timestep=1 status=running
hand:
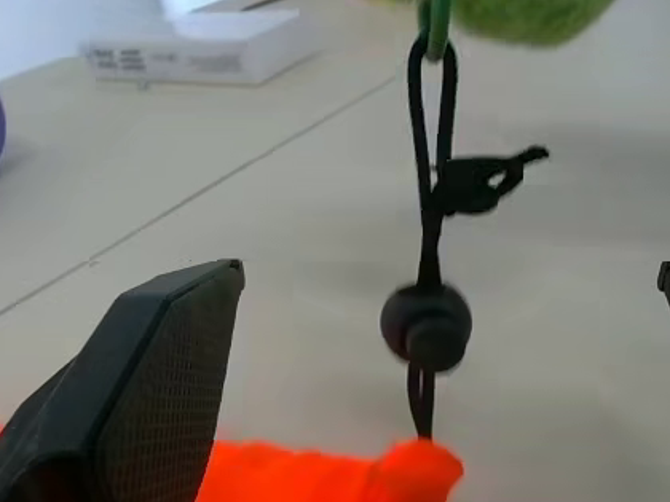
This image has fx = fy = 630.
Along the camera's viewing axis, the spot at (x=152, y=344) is 7.1cm out.
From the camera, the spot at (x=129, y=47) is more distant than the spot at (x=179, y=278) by 39.1cm.
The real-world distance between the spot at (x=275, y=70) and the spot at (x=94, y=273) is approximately 23.6cm.
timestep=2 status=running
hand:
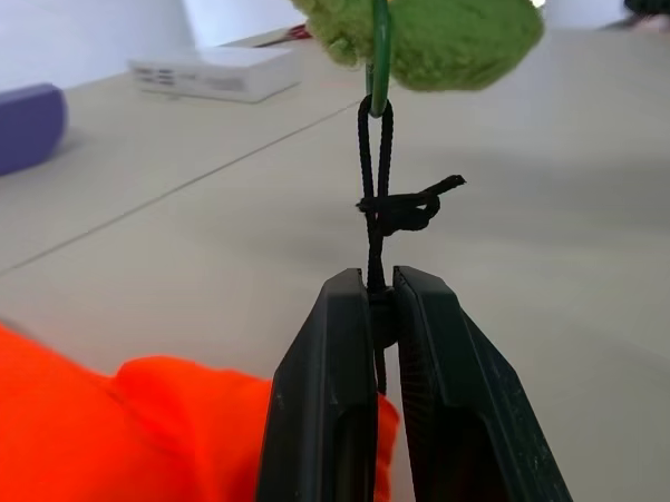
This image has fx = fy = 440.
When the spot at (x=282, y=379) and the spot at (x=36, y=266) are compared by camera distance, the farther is the spot at (x=36, y=266).
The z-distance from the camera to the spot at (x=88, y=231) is 24.8cm.
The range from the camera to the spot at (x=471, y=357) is 6.7cm.
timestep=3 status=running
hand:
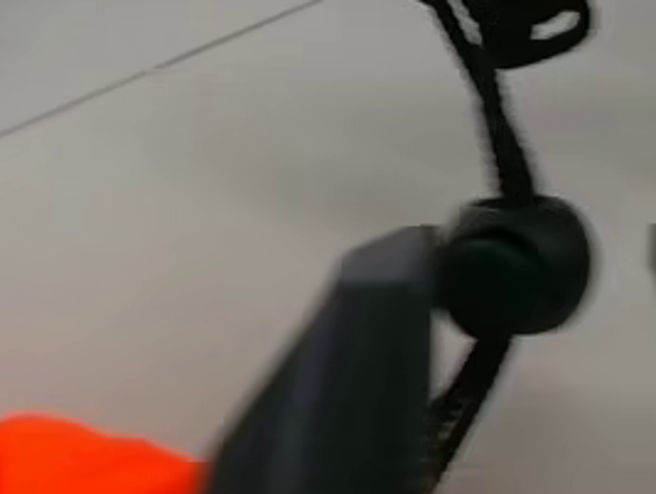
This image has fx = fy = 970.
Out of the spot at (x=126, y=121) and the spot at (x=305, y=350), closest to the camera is the spot at (x=305, y=350).
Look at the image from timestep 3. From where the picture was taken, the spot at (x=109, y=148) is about 26.6cm away.
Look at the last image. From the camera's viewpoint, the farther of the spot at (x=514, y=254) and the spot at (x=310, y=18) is the spot at (x=310, y=18).
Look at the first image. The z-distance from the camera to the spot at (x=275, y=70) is 45.4cm.
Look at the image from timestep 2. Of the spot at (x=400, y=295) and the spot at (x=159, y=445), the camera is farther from the spot at (x=159, y=445).
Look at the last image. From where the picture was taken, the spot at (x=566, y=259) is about 10.8cm away.
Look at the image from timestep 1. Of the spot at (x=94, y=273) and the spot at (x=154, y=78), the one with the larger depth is the spot at (x=154, y=78).
